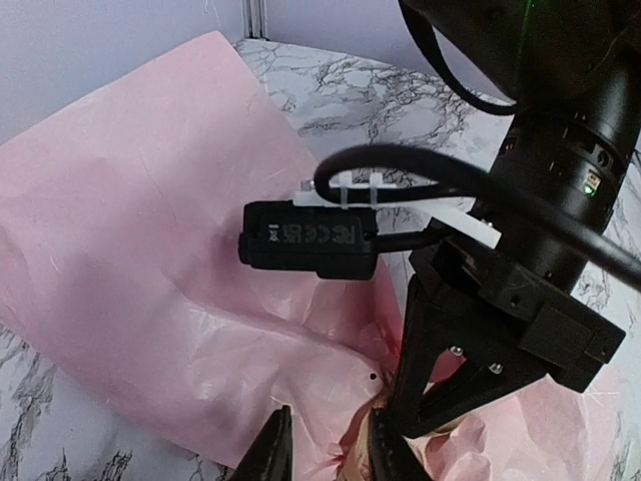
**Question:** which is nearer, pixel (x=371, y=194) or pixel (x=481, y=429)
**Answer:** pixel (x=371, y=194)

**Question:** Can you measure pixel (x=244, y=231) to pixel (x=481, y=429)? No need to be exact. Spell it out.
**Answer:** six inches

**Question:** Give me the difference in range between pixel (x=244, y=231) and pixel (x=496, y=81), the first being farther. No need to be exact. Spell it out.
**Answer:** one inch

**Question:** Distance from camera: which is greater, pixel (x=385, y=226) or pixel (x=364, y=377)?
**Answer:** pixel (x=385, y=226)

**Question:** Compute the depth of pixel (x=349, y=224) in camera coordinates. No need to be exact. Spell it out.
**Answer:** five inches

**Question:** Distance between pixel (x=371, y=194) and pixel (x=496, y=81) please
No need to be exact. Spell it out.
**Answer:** two inches

